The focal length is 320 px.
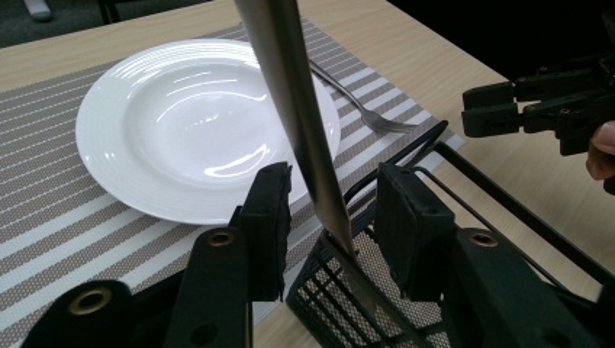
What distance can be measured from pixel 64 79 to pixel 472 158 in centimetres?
42.5

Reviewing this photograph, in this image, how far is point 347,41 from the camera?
1.412ft

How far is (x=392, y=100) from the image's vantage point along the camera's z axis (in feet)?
1.221

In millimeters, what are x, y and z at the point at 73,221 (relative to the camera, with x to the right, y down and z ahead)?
(-171, 34, 228)

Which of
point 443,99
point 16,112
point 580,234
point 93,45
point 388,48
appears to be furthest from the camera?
point 388,48

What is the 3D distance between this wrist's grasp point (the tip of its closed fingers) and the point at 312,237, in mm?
147

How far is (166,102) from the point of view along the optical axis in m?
0.292

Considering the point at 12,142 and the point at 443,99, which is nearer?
the point at 12,142

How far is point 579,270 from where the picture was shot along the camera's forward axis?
27.8 centimetres

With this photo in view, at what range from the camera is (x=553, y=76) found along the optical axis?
0.259 metres

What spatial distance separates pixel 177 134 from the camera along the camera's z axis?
0.280 m

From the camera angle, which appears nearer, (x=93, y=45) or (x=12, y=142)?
(x=12, y=142)

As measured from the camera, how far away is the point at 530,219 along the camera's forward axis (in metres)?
0.137

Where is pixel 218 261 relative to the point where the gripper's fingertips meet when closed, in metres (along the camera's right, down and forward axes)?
(-0.027, 0.010, -0.051)

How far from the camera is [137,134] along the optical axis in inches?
10.19

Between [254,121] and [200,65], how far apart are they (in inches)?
3.06

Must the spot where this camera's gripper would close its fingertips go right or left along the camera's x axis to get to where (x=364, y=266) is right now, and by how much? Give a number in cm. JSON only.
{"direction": "right", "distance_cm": 3.5}

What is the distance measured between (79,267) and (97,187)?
0.064 metres

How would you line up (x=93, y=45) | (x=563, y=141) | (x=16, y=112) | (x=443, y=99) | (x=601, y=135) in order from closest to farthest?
1. (x=601, y=135)
2. (x=563, y=141)
3. (x=16, y=112)
4. (x=93, y=45)
5. (x=443, y=99)

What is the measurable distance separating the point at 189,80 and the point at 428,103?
27.4 centimetres

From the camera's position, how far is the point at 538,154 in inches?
14.20

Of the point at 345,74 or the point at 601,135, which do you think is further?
the point at 345,74

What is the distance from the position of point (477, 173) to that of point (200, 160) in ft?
0.691

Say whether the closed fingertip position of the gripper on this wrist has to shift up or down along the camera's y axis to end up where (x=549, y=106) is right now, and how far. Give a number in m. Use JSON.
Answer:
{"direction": "up", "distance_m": 0.056}

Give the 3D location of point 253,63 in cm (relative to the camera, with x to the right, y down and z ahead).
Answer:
(-5.6, -11.4, 32.1)

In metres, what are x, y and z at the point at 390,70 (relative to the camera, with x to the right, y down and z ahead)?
(0.108, -0.135, 0.409)

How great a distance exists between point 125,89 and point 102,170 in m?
0.088
